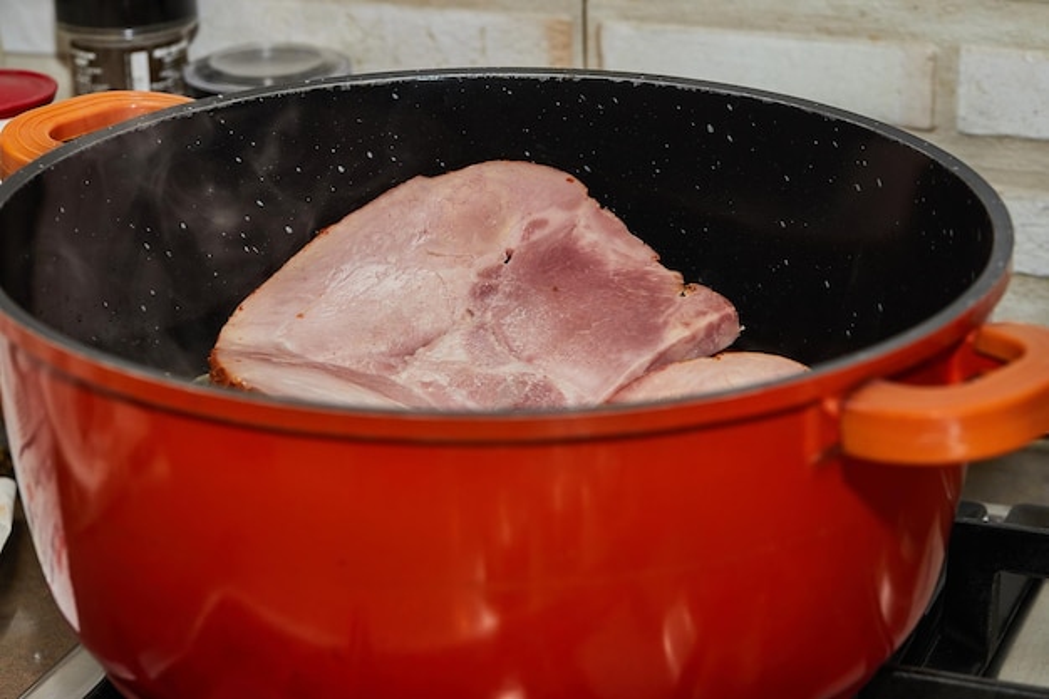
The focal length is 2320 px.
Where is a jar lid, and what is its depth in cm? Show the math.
Location: (262, 67)
Opposite edges: (183, 76), (349, 59)
Span in the image = sqrt((349 - 183)^2 + (76 - 59)^2) = 167 px
True span: about 7.5 cm
Distance from the camera = focal length * true span / span in the image = 2320 * 7.5 / 167 = 104.2 cm
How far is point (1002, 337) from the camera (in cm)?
69.3
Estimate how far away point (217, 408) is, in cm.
65.1
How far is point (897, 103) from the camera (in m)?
0.99
